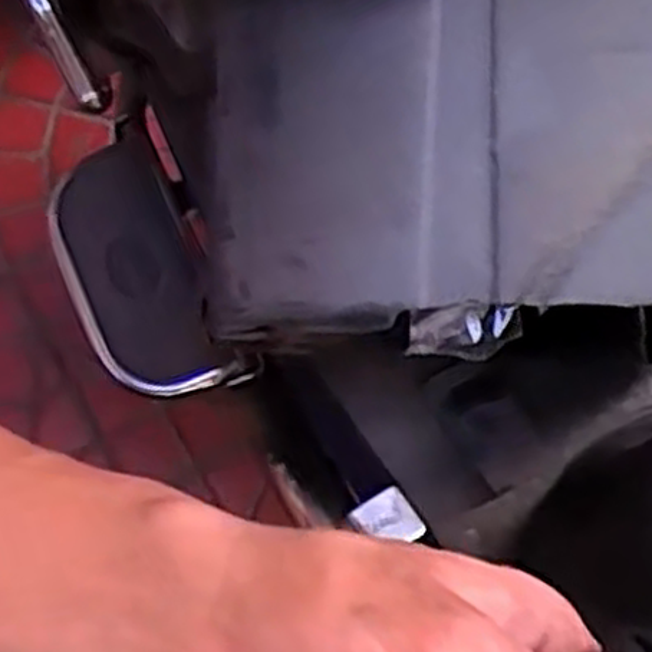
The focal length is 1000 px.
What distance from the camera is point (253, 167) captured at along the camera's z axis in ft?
1.343

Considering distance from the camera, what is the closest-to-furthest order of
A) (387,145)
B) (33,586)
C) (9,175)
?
1. (33,586)
2. (387,145)
3. (9,175)

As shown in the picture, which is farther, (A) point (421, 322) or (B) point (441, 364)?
(B) point (441, 364)

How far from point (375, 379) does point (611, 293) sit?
0.563 feet

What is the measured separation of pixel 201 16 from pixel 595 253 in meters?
0.194

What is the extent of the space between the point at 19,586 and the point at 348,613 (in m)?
0.116

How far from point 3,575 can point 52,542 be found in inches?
0.83

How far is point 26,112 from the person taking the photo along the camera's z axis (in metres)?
0.991

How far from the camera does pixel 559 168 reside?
40.3cm

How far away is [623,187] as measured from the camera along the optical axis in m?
0.409

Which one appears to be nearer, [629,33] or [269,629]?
[269,629]

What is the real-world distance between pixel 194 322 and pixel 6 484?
34.3 centimetres

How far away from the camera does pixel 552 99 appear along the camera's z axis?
40.7 cm

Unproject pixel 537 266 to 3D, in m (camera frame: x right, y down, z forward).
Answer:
(0.082, -0.024, 0.399)

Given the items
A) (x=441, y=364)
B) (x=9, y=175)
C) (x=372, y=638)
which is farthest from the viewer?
(x=9, y=175)

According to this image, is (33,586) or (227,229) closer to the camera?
(33,586)

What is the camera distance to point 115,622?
0.318 meters

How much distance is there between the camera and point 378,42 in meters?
0.393

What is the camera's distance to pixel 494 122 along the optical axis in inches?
15.81

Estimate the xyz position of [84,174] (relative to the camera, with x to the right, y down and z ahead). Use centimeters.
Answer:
(-17.8, -11.2, 71.9)

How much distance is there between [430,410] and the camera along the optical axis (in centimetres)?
56.0

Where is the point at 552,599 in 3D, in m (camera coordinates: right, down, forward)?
(0.068, 0.082, 0.316)

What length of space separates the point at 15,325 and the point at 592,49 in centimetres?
67.6
